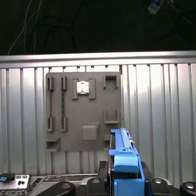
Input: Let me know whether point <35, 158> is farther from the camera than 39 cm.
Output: Yes
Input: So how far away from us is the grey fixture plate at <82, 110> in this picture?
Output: Around 49.0 cm
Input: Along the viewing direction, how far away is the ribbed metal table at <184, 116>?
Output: Around 48.5 cm
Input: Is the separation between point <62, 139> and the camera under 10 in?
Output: No
